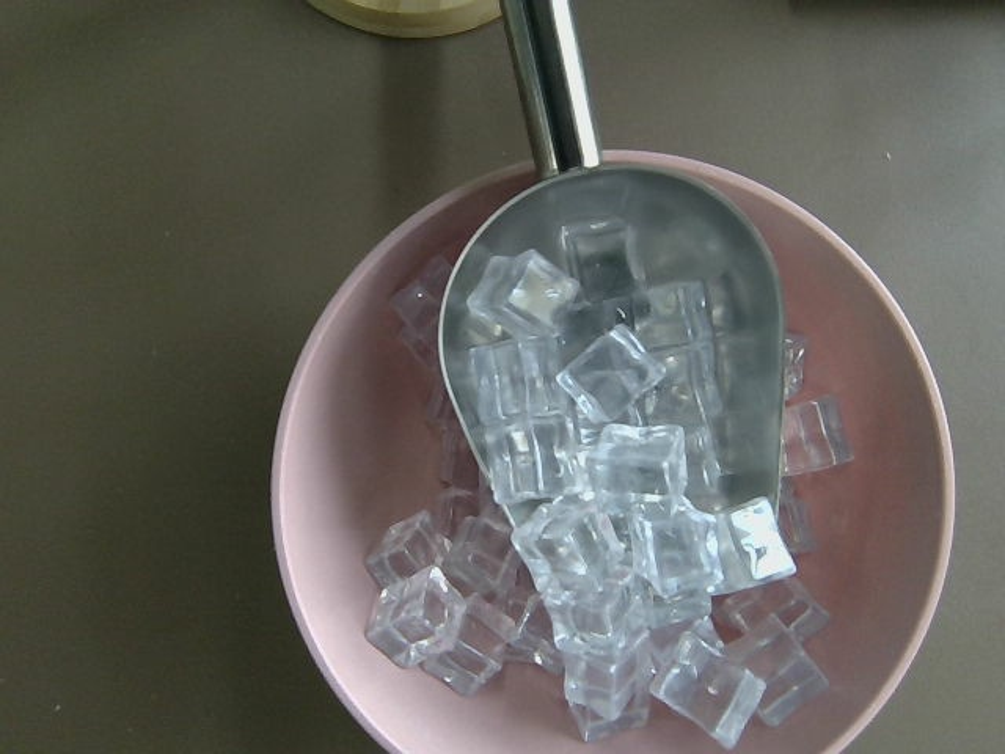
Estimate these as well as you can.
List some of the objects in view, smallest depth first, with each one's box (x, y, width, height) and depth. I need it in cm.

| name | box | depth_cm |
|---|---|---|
| clear ice cube | [714, 496, 82, 98] | 20.8 |
| clear ice cube | [628, 498, 94, 100] | 20.9 |
| clear ice cube | [557, 325, 109, 98] | 20.9 |
| metal scoop | [440, 0, 344, 511] | 21.1 |
| clear ice cube | [586, 424, 102, 77] | 21.2 |
| clear ice cube | [466, 250, 113, 88] | 21.4 |
| clear ice cube | [650, 631, 115, 118] | 21.8 |
| clear ice cube | [561, 217, 73, 85] | 21.8 |
| clear ice cube | [512, 496, 111, 93] | 21.9 |
| clear ice cube | [485, 415, 98, 91] | 22.0 |
| clear ice cube | [470, 336, 98, 90] | 22.0 |
| clear ice cube | [564, 631, 89, 88] | 22.8 |
| clear ice cube | [725, 616, 104, 111] | 23.3 |
| clear ice cube | [366, 566, 99, 102] | 23.7 |
| clear ice cube | [713, 578, 116, 63] | 24.1 |
| clear ice cube | [422, 595, 91, 101] | 24.8 |
| pink bowl | [272, 152, 683, 602] | 25.5 |
| clear ice cube | [441, 511, 79, 87] | 25.7 |
| clear ice cube | [782, 396, 71, 80] | 25.8 |
| clear ice cube | [364, 511, 85, 76] | 26.0 |

